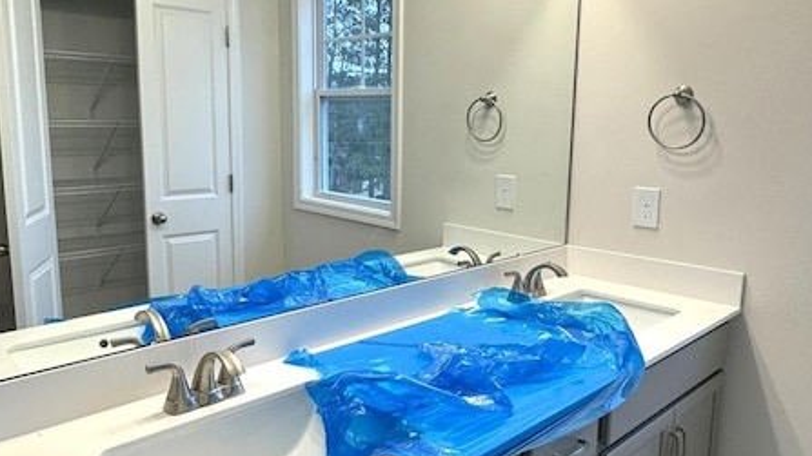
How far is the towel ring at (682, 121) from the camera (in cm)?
192.5
